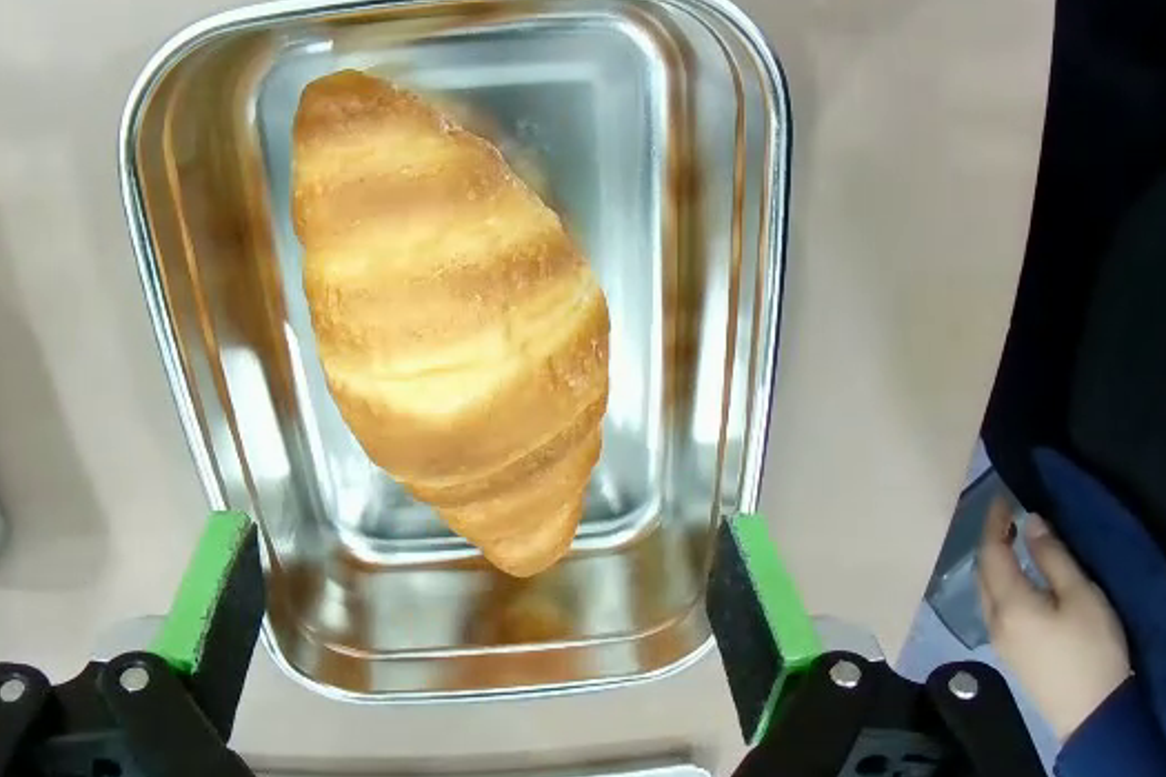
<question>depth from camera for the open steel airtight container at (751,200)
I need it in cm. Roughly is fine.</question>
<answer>It's about 16 centimetres away.</answer>
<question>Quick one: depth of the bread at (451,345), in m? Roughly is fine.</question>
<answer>It's roughly 0.17 metres from the lens.</answer>
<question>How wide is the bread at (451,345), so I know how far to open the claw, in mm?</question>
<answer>Just about 67 millimetres.</answer>
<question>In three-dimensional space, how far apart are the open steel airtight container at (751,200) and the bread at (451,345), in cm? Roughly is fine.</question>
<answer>They're about 7 centimetres apart.</answer>
